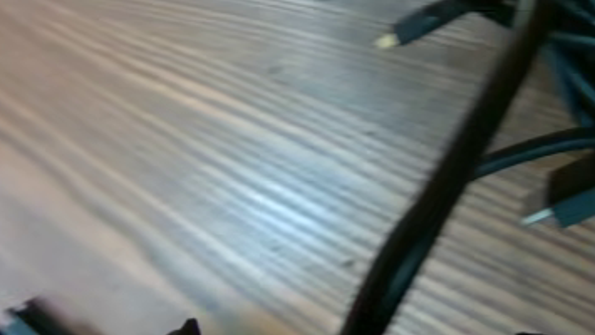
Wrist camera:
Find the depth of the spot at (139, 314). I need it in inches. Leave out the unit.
13.9
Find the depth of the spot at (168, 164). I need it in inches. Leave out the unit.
11.9
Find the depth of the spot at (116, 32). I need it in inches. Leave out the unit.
12.0
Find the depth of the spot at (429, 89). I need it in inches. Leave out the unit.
7.7
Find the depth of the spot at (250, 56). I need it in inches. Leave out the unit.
9.8
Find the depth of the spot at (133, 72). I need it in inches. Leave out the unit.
11.9
